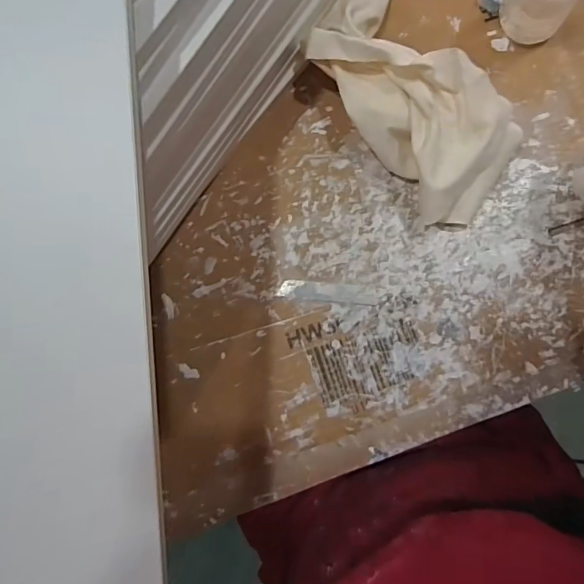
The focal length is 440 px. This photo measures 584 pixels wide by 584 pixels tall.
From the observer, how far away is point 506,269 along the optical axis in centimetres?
39.6

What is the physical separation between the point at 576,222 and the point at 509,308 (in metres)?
0.106

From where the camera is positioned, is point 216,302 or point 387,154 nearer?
point 387,154

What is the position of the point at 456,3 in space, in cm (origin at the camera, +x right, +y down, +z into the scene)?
(16.3, -28.8, 40.5)

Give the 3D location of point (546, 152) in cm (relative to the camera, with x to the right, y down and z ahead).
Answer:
(24.8, -13.5, 39.4)

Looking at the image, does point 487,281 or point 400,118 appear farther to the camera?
point 487,281

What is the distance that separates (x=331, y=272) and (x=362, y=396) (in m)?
0.119

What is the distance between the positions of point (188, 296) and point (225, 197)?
0.101 metres

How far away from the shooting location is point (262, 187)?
0.428 m

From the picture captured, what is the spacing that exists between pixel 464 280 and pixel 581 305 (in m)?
0.111

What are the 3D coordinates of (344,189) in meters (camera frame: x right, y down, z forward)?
(0.052, -0.100, 0.418)

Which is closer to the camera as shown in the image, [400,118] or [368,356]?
[400,118]

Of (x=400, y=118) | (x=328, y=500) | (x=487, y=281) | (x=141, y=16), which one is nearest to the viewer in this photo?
(x=141, y=16)

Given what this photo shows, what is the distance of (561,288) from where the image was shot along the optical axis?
1.272 feet

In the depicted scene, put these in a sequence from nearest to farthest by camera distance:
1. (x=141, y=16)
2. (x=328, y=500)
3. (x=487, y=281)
(x=141, y=16) < (x=487, y=281) < (x=328, y=500)

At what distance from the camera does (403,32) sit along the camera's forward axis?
41.2 centimetres

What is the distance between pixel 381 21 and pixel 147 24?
23.6 cm

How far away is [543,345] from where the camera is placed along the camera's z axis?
0.389 m

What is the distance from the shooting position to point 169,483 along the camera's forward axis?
0.432 m

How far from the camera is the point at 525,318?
0.392m

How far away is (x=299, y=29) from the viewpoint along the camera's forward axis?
0.384 metres

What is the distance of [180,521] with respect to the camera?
0.434m

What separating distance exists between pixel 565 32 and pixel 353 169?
0.251 metres
